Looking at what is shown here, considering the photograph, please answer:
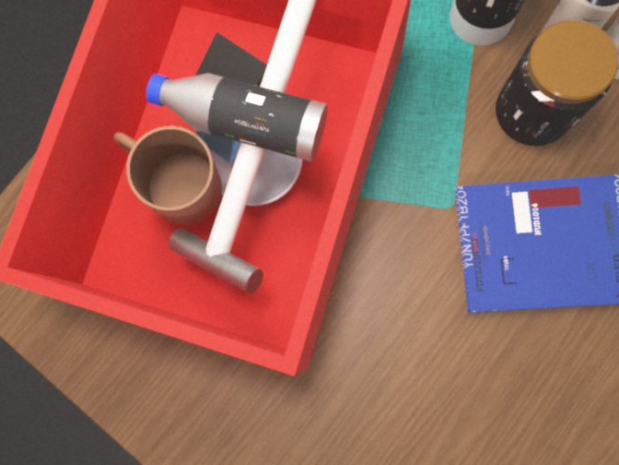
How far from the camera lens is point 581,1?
63.3 cm

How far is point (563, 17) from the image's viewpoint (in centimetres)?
67.6

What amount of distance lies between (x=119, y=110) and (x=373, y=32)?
30.5 centimetres

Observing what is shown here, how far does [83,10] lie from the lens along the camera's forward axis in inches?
67.43

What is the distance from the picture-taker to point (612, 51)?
1.986 feet

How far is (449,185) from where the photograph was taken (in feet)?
2.405

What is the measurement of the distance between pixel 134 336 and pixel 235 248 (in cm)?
15.8

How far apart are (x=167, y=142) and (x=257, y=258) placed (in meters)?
0.171

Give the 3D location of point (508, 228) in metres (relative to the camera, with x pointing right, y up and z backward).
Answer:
(0.224, 0.005, -0.706)

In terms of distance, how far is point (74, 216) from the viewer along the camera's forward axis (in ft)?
2.202

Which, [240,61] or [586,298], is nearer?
[240,61]

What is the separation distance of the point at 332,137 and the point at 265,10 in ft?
0.561

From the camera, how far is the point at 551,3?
76.6 cm

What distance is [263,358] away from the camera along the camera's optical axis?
1.783ft

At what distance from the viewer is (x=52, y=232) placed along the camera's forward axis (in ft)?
2.088

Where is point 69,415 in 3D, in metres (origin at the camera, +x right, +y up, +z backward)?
(-0.594, -0.452, -1.519)

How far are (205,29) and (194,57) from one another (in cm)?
4.0

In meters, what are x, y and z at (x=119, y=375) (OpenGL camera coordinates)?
(-0.223, -0.166, -0.720)
